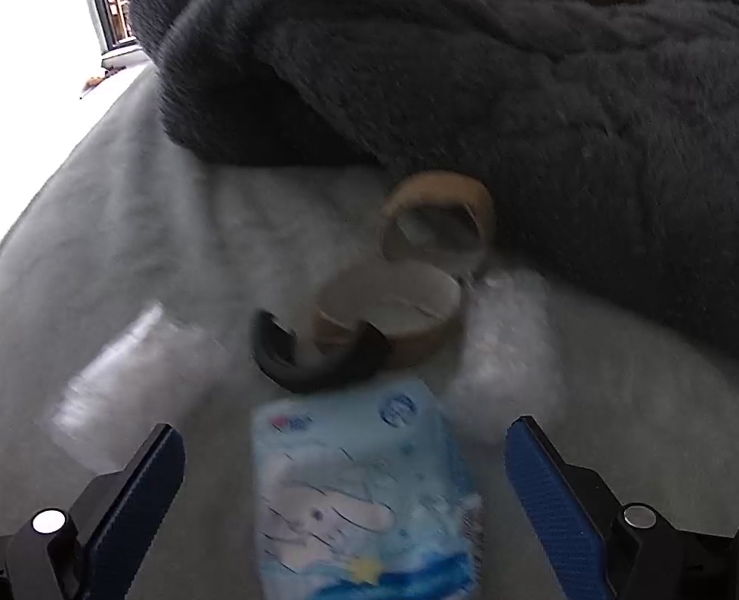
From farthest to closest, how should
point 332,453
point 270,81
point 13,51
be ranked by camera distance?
1. point 13,51
2. point 270,81
3. point 332,453

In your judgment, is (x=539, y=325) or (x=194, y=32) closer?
(x=539, y=325)

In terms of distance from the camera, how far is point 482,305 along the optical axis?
0.164 m

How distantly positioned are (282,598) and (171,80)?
0.251 meters

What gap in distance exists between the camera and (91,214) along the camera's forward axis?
0.767ft

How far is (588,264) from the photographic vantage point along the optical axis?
0.604 ft

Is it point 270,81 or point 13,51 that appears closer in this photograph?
point 270,81

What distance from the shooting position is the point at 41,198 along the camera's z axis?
0.873ft

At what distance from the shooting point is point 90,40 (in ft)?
5.350

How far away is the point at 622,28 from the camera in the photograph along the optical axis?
0.212 meters

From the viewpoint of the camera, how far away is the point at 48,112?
137.9 cm

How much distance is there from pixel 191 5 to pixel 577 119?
0.675 ft

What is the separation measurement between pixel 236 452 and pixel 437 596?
0.078m

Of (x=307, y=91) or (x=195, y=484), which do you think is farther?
(x=307, y=91)

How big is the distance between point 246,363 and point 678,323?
0.612 ft

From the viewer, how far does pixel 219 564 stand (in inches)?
4.50

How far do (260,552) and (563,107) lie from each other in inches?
8.02

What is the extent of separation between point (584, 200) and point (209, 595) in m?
0.193

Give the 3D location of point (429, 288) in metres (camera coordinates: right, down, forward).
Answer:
(0.023, -0.004, 0.176)

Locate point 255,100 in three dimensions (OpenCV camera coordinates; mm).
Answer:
(-61, -109, 232)

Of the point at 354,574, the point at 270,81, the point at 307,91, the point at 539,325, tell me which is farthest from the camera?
the point at 270,81

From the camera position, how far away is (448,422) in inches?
5.47

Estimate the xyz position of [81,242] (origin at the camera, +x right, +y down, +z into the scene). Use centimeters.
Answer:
(-15.5, -3.1, 21.4)
